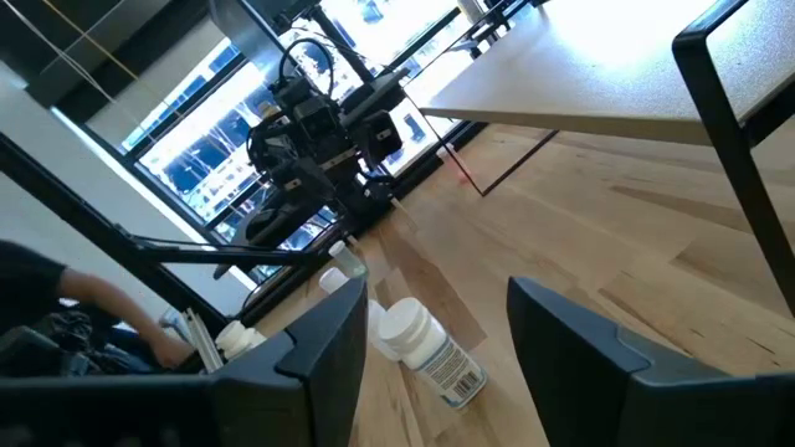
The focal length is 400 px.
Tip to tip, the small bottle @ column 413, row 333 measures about 9 cm.
